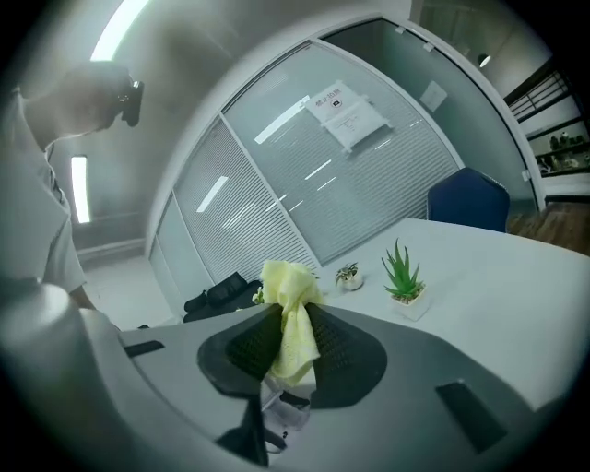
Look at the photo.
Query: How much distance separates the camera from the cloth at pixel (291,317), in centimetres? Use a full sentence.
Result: By my estimate, the cloth at pixel (291,317) is 10.0 centimetres from the camera.
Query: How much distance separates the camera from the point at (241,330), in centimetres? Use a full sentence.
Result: By my estimate, the point at (241,330) is 6.2 centimetres from the camera.
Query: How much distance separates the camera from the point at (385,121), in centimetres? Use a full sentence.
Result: By my estimate, the point at (385,121) is 59.9 centimetres from the camera.
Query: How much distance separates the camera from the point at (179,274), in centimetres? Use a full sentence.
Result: By my estimate, the point at (179,274) is 164.9 centimetres from the camera.
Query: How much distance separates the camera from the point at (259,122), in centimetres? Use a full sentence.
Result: By my estimate, the point at (259,122) is 90.2 centimetres from the camera.
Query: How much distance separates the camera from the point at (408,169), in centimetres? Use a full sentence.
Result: By my estimate, the point at (408,169) is 61.3 centimetres from the camera.
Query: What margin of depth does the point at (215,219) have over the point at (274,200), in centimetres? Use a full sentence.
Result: From the camera, the point at (215,219) is more distant than the point at (274,200) by 25.0 centimetres.
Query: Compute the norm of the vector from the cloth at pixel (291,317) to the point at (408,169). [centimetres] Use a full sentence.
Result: The real-world distance between the cloth at pixel (291,317) and the point at (408,169) is approximately 94.7 centimetres.
